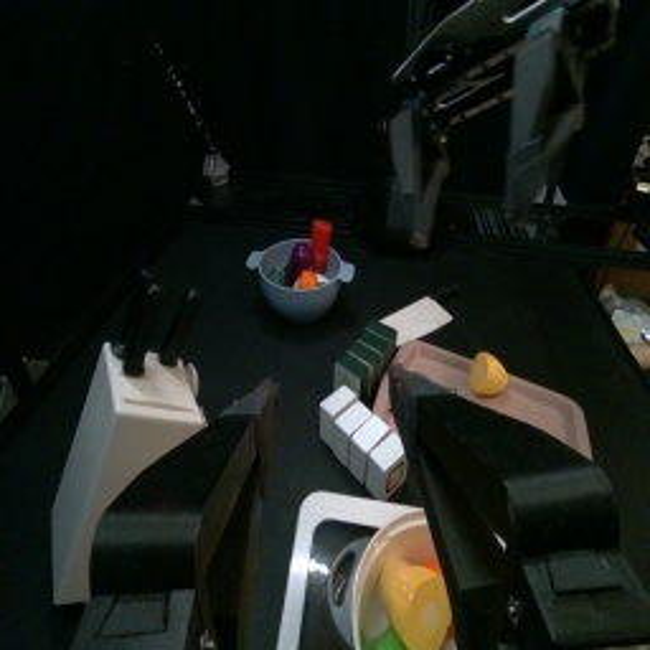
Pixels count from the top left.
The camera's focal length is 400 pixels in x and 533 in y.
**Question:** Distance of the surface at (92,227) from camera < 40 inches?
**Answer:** Yes

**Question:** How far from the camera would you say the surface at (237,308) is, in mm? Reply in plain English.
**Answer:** In camera coordinates, the surface at (237,308) has a depth of 579 millimetres.

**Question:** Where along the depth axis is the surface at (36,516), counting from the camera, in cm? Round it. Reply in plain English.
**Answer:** Relative to the camera, the surface at (36,516) sits at a depth of 36 centimetres.

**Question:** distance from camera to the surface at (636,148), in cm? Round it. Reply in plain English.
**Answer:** Looking through the camera, the surface at (636,148) is about 84 centimetres away.

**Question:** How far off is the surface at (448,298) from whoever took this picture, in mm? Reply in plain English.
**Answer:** The distance between the lens and the surface at (448,298) is 620 millimetres.

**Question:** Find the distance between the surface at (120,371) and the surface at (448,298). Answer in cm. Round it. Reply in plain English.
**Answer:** The surface at (120,371) and the surface at (448,298) sit about 48 centimetres from each other.

